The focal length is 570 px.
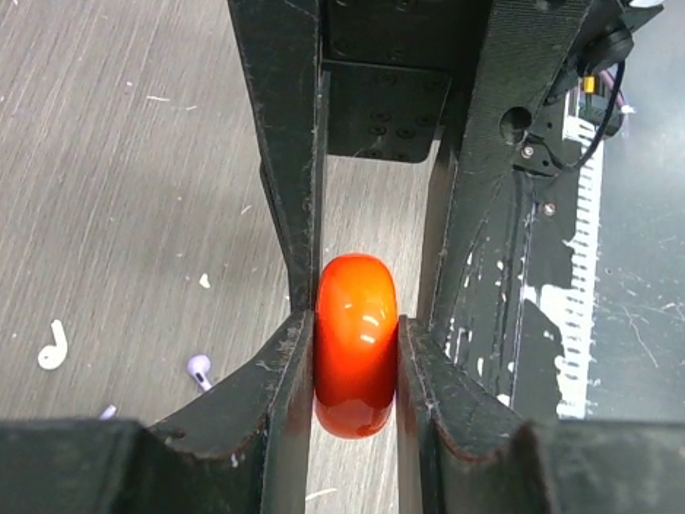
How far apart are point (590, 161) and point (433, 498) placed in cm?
53.1

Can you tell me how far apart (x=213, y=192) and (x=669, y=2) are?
0.54 m

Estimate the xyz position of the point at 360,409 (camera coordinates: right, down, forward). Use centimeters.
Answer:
(0.4, 3.6, 13.5)

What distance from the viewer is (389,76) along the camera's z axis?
167 millimetres

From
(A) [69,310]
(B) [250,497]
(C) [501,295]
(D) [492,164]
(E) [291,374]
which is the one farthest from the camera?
(C) [501,295]

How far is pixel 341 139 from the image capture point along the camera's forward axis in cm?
19.7

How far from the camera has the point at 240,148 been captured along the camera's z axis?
1.516 ft

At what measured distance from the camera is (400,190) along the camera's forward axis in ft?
1.59

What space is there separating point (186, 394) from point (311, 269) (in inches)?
11.06

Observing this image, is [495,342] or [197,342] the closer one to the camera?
[197,342]

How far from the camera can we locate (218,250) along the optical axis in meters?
0.44

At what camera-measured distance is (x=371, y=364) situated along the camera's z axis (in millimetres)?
131

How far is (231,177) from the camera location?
0.45 m

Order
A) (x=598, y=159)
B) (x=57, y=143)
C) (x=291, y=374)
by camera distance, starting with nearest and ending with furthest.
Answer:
(x=291, y=374)
(x=57, y=143)
(x=598, y=159)

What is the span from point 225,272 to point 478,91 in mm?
323

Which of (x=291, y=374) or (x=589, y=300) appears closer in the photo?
(x=291, y=374)

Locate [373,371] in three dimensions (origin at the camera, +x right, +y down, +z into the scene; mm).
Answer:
(7, 26, 132)

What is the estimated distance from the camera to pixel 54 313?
400 millimetres

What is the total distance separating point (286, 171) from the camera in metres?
0.15

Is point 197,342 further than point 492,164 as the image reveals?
Yes

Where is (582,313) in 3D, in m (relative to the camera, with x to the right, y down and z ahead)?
(0.207, 0.049, 0.488)

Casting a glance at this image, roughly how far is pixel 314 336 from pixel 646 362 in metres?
0.45

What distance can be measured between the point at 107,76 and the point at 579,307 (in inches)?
17.07
